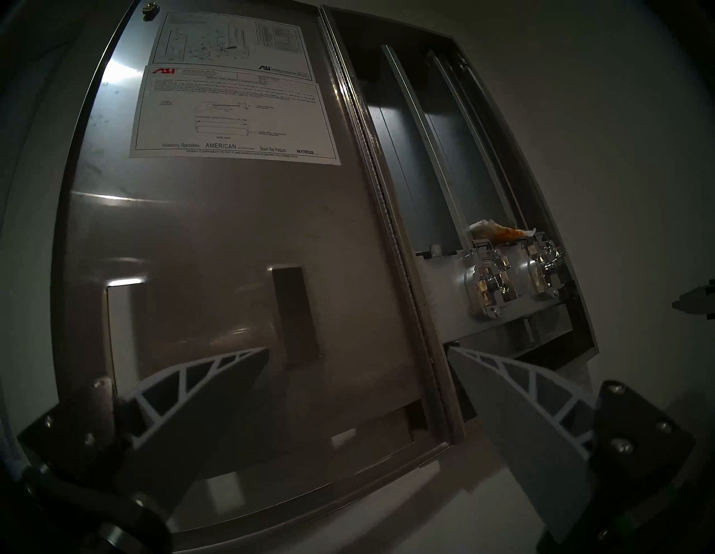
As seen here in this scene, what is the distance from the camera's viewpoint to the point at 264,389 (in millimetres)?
201

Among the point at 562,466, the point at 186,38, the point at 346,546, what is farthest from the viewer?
the point at 186,38

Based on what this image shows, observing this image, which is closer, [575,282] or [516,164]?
[575,282]

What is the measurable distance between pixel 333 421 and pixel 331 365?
4.6cm

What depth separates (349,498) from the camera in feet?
0.65

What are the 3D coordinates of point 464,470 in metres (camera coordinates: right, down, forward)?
(0.128, 0.229, 0.292)

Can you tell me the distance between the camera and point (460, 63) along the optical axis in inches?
18.71

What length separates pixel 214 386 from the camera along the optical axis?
7.8cm

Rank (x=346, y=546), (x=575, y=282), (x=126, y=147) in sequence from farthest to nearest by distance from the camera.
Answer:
(x=575, y=282)
(x=346, y=546)
(x=126, y=147)

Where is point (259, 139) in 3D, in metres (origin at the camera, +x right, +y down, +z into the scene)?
(-0.100, -0.143, 0.266)

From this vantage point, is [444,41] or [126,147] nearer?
[126,147]

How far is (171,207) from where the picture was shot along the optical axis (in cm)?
20.7

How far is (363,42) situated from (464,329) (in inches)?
20.87

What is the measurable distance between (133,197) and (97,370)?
136 mm

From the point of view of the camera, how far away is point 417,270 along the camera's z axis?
28.5cm

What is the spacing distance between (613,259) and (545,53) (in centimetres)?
54.1

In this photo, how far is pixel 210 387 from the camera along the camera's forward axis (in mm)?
76

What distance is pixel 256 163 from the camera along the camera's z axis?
0.26 metres

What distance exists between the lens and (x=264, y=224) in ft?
0.79

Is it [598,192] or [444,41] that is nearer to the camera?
[444,41]

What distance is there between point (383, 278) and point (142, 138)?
0.27 metres

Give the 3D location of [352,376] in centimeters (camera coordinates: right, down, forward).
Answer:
(-0.3, 8.7, 23.7)

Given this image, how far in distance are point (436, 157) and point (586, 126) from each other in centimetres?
47.4
